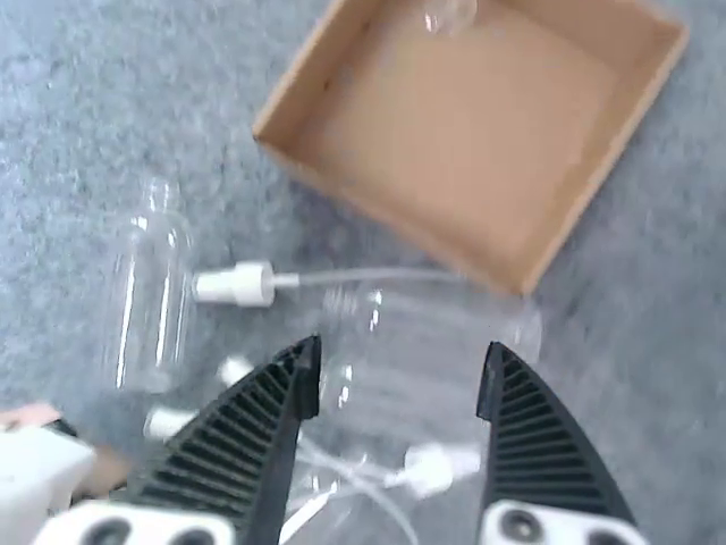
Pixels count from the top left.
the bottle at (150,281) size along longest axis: 128mm
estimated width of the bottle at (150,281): 49mm
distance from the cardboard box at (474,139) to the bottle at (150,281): 209mm
